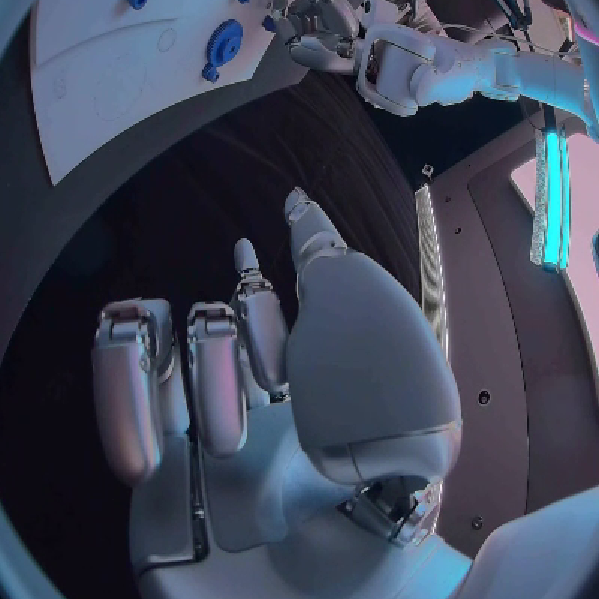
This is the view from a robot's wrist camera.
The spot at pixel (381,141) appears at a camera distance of 2.16 m.
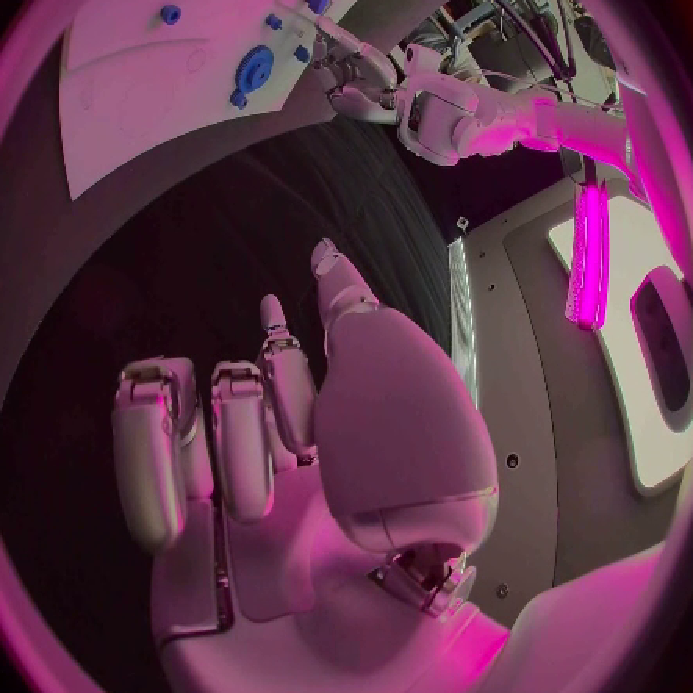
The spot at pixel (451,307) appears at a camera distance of 2.13 m.
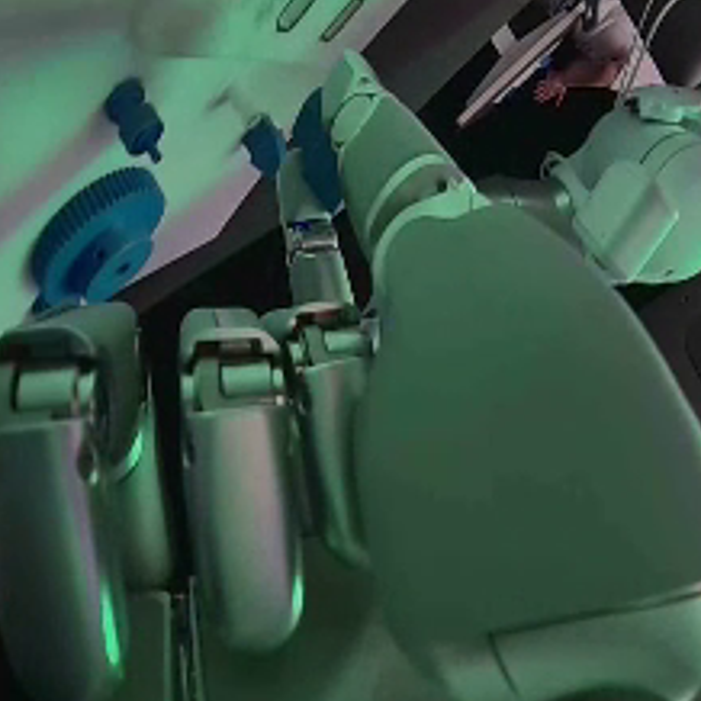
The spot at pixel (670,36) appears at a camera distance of 0.97 m.
